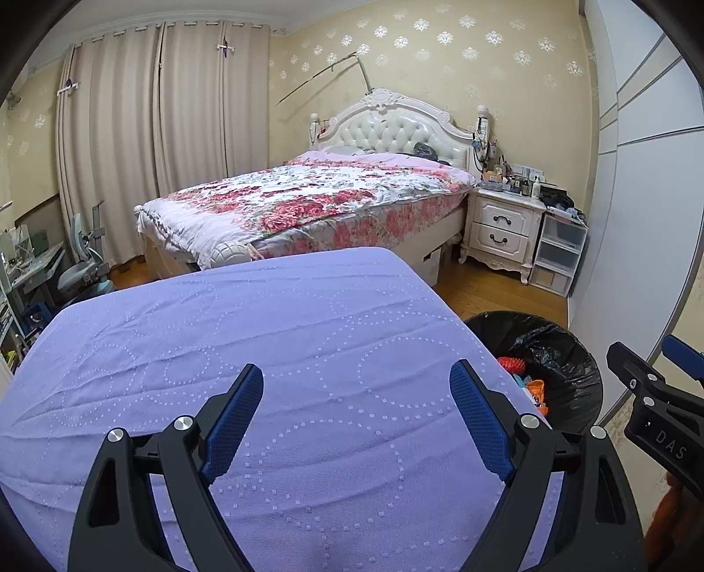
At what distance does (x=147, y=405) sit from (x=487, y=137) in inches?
89.29

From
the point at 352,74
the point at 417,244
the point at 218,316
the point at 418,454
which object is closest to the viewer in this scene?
the point at 418,454

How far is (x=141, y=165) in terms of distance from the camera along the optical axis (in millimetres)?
1724

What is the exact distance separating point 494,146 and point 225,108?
8.804 ft

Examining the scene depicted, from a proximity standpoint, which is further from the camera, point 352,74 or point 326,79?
point 326,79

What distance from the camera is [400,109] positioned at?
6.313 ft

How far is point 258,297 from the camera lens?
354mm

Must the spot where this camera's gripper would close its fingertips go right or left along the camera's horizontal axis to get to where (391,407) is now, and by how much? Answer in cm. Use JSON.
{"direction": "right", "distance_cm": 3.0}

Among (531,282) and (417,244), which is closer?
(417,244)

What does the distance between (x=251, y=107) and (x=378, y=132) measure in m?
1.597

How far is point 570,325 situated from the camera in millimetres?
1149

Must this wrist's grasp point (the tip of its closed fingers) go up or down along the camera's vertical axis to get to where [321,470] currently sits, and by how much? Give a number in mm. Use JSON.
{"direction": "down", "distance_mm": 88}

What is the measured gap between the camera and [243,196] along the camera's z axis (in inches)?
39.93

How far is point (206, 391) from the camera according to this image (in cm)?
21.4

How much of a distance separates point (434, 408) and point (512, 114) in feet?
7.337

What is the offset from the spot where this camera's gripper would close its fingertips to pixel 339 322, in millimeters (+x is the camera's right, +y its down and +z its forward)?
(-19, -4, 176)

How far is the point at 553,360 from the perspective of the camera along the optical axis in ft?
1.247

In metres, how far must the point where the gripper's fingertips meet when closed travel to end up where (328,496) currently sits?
0.101

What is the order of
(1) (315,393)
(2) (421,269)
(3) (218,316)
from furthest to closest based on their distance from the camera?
1. (2) (421,269)
2. (3) (218,316)
3. (1) (315,393)

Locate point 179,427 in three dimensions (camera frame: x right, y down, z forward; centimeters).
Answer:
(-5.5, 4.1, 6.3)

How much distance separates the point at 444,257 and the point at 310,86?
2.510 m

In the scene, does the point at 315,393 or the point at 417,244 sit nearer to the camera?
the point at 315,393

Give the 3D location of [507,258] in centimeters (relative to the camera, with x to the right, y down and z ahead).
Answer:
(101.7, -25.4, 160.5)

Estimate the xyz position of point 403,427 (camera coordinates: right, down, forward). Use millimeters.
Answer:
(37, 103, 190)

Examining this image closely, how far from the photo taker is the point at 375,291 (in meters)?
0.357

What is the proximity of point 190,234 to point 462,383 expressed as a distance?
2.474ft

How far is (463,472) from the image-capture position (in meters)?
0.151
